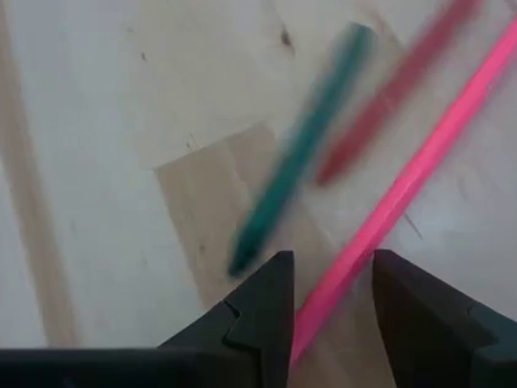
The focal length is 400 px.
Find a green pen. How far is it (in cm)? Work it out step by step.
Position in the image: (333, 92)
Edges: (234, 276), (367, 27)
Span in pixels = sqrt((367 - 234)**2 + (276 - 27)**2) = 282 px
Physical span ~ 9.2 cm
Distance from the camera = focal length * physical span / span in pixels = 400 * 9.2 / 282 = 13.0 cm
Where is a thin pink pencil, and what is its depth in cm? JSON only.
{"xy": [324, 298], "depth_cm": 10.8}
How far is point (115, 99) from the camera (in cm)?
13.2
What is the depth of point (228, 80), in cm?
13.1
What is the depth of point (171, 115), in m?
0.13
